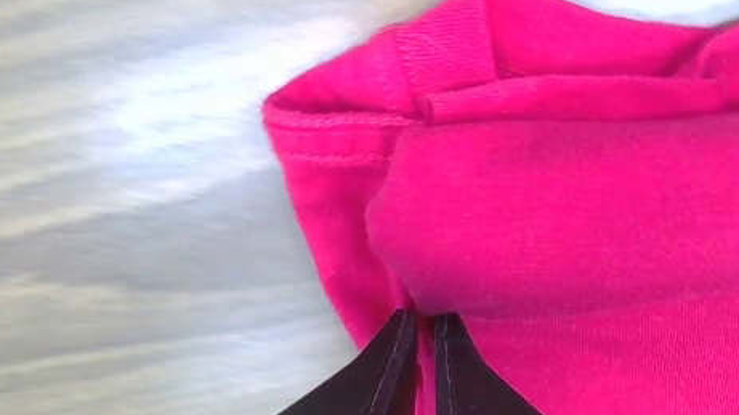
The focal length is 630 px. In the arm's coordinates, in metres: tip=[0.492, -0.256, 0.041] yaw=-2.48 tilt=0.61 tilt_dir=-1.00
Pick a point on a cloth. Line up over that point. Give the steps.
Cloth: at (688, 231)
Going straight down, the gripper lands at: (423, 296)
Offset right in the picture ≈ 0.062 m
Offset up in the picture ≈ 0.023 m
Picture right, in the arm's axes = (cos(yaw), sin(yaw)) = (cos(-2.48), sin(-2.48)) = (-0.789, -0.614)
Picture up, in the arm's axes = (-sin(yaw), cos(yaw)) = (0.614, -0.789)
Move = offset right × picture right + offset up × picture up = 0.062 × (-0.789, -0.614) + 0.023 × (0.614, -0.789) = (-0.035, -0.056) m
Goal = tip + move = (0.492, -0.256) + (-0.035, -0.056) = (0.457, -0.312) m
Distance to move = √((-0.035)² + (-0.056)²) = 0.066 m
Already lined up (within 0.02 m)? 0.066 ≥ 0.02, so no
